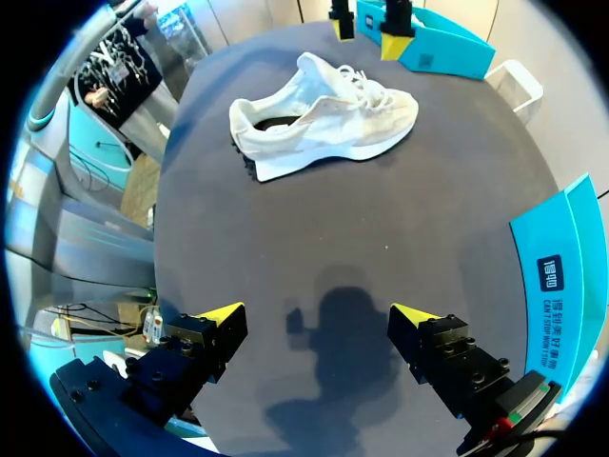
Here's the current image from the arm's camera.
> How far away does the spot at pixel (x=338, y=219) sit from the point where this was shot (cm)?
About 26.6 cm.
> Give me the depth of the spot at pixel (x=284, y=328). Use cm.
About 24.0 cm.
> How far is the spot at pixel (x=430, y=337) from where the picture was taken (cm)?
About 6.7 cm.
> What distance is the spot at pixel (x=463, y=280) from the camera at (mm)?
About 223 mm.
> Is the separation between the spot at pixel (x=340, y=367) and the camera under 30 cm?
Yes.
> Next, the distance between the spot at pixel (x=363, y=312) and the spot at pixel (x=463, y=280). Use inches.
About 6.0 in.
